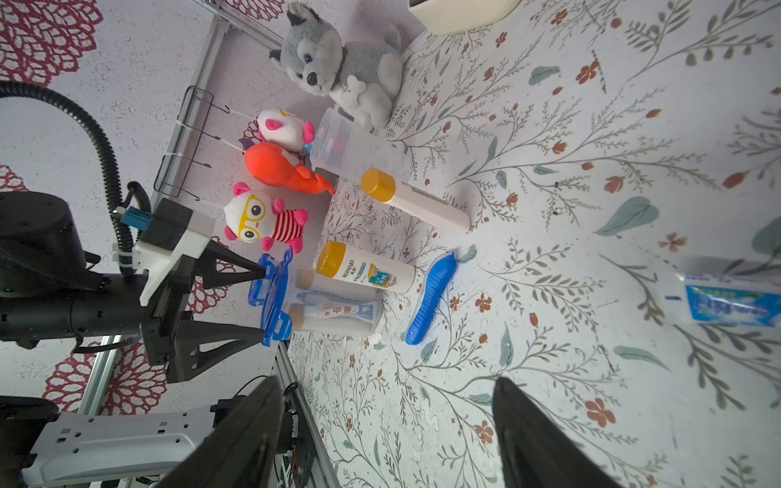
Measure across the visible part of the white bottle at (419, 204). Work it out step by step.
Physical span ≈ 12.4 cm
Edges: (362, 177), (469, 228)
Span in the image = √((469 − 362)² + (228 − 177)²) = 119 px
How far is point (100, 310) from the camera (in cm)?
25.4
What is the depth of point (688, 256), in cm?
15.1
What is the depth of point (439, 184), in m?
0.359
